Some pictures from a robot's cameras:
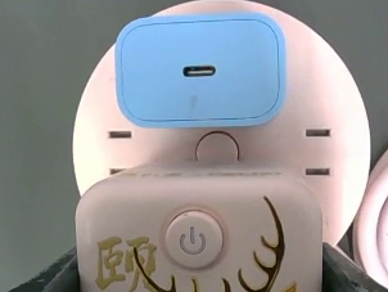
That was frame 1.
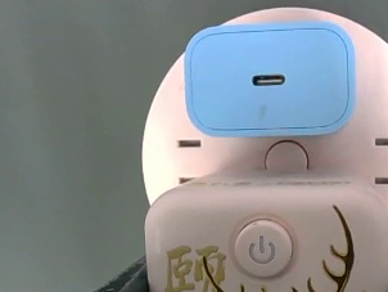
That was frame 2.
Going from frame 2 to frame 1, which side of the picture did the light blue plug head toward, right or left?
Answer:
Left
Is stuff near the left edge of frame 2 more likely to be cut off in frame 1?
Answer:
Yes
